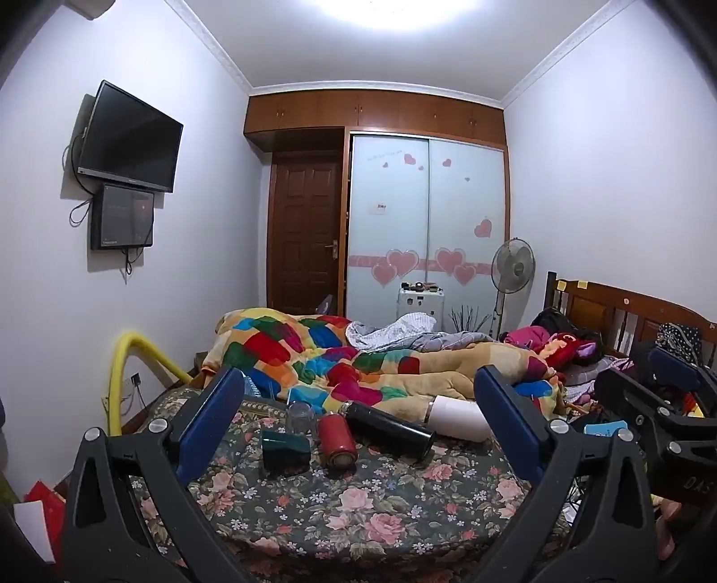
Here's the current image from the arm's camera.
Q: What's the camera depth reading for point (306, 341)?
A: ~3.9 feet.
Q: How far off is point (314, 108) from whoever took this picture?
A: ~7.1 feet.
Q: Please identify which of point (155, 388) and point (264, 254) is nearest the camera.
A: Point (155, 388).
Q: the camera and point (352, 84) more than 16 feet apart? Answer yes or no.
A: No.
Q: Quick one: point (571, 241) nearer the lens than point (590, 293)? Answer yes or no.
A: No.
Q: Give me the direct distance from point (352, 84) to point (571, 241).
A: ~7.5 feet.
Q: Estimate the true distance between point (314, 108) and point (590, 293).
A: ~8.6 feet.
